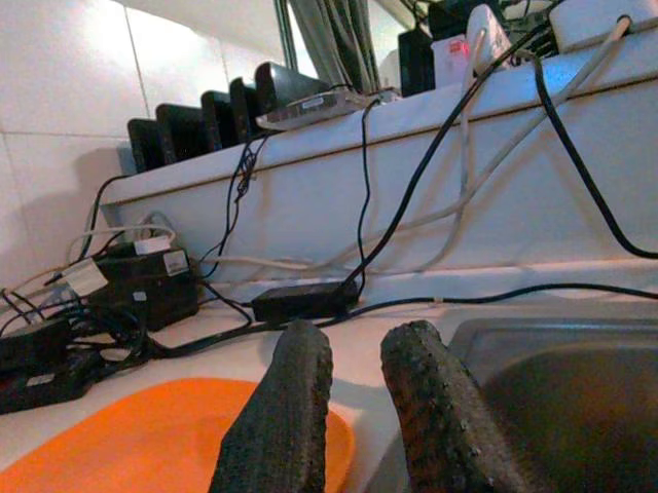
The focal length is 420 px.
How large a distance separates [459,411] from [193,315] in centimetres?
60.3

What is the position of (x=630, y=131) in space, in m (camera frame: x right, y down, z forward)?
(0.266, -0.104, 0.362)

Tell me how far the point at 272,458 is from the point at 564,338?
1.153 ft

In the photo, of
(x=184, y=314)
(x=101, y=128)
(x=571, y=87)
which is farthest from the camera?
(x=101, y=128)

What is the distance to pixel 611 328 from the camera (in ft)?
1.116

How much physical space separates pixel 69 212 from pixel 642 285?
2.662 ft

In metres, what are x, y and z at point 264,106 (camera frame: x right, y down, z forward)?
(-0.091, -0.200, 0.579)

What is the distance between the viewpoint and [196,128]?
26.99 inches

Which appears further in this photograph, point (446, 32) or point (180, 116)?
point (180, 116)

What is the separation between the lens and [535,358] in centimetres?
33.1

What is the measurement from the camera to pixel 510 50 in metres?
0.389

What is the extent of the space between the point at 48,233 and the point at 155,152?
8.67 inches

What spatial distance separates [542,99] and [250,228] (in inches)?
15.86

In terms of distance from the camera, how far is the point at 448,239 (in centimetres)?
45.9

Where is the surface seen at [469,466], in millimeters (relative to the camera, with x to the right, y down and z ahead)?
(20, 32, 60)

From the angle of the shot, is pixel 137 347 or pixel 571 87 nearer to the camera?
pixel 571 87

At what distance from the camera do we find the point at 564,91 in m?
0.362

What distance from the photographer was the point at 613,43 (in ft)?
1.081

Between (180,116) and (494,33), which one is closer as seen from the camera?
(494,33)

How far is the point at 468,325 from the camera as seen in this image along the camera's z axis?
397 millimetres

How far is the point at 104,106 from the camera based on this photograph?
0.754 meters

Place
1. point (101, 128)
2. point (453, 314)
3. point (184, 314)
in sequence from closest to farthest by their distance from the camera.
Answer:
point (453, 314) → point (184, 314) → point (101, 128)

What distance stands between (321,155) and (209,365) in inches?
10.93
